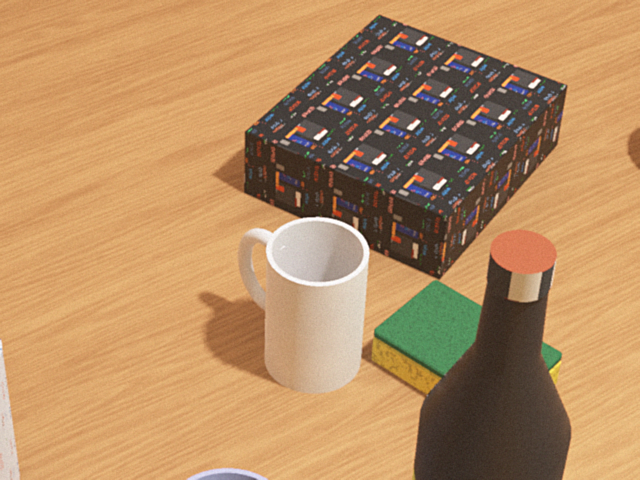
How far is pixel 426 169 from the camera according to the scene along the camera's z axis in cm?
112.6

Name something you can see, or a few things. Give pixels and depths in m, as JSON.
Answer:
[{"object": "mug", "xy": [310, 312], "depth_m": 0.989}]

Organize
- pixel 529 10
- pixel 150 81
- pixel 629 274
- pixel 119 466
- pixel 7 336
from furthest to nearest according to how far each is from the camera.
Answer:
pixel 529 10, pixel 150 81, pixel 629 274, pixel 7 336, pixel 119 466

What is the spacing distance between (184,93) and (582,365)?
0.42 metres

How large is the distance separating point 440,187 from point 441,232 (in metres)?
0.04

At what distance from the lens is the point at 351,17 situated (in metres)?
1.38

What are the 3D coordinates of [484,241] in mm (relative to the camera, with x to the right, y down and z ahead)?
(123, 1, 1161)

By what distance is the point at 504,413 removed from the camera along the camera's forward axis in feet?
2.41

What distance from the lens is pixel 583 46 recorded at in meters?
1.36

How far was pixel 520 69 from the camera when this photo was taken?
1.23 m

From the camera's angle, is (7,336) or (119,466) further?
(7,336)

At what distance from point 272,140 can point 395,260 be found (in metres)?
0.13

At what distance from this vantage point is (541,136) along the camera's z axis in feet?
3.95

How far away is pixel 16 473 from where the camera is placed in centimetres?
95.5

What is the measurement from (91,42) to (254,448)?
1.577 ft

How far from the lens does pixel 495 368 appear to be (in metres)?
0.73

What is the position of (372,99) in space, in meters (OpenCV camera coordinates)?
(0.040, -0.107, 1.188)
